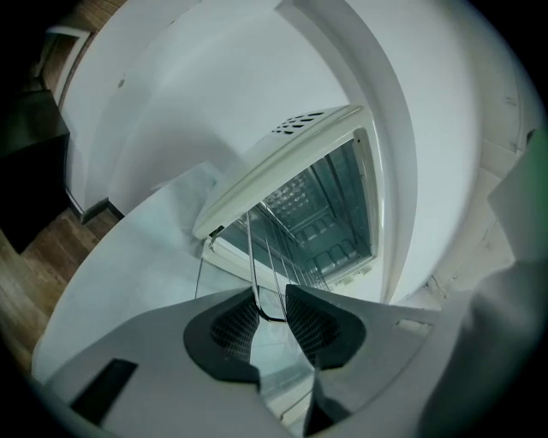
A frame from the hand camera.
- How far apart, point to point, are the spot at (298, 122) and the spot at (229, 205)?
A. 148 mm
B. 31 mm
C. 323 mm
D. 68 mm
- A
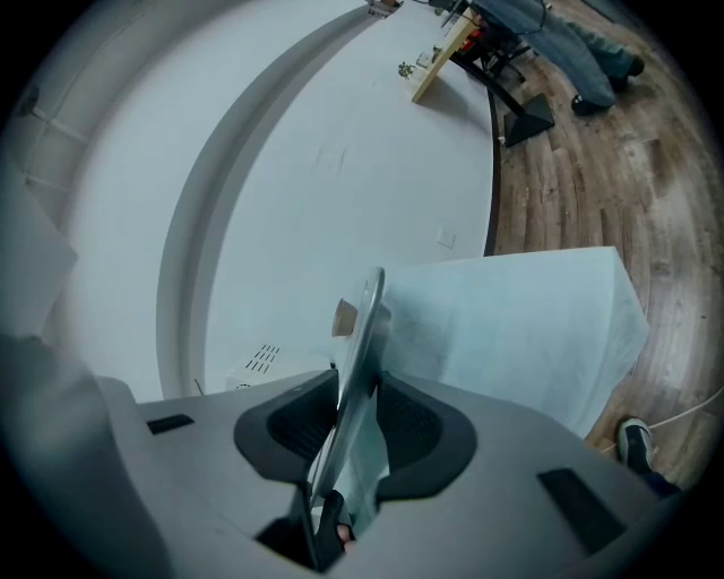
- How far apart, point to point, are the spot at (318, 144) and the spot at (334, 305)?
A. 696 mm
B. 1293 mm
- A
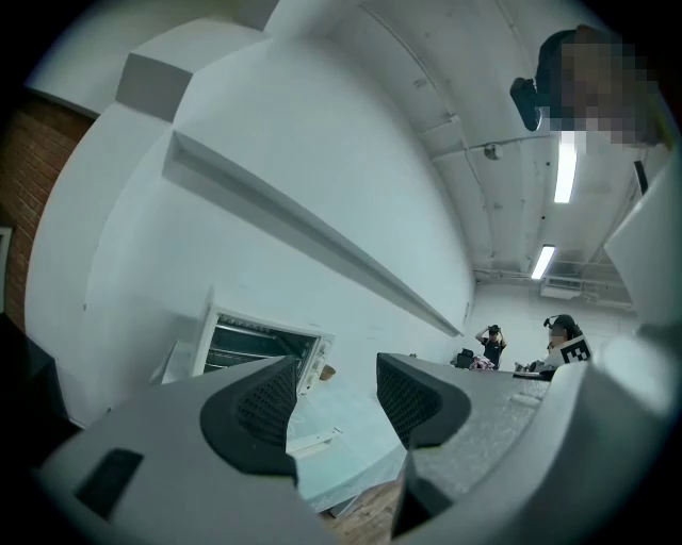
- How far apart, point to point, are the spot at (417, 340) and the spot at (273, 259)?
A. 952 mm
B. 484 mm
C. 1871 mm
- C
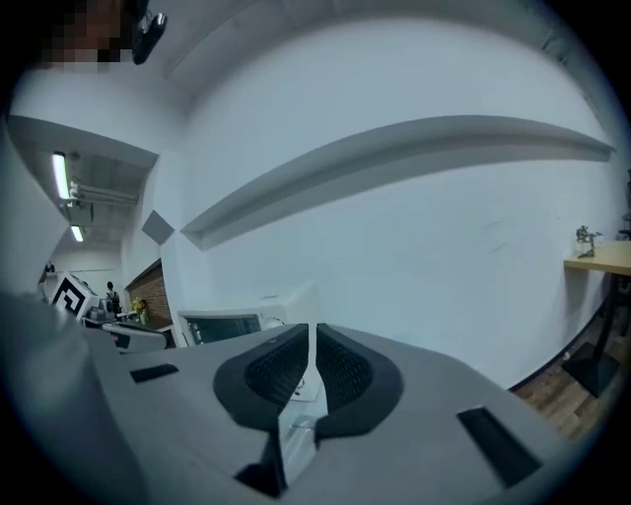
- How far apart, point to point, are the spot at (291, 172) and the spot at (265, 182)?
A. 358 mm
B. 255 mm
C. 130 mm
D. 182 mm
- C
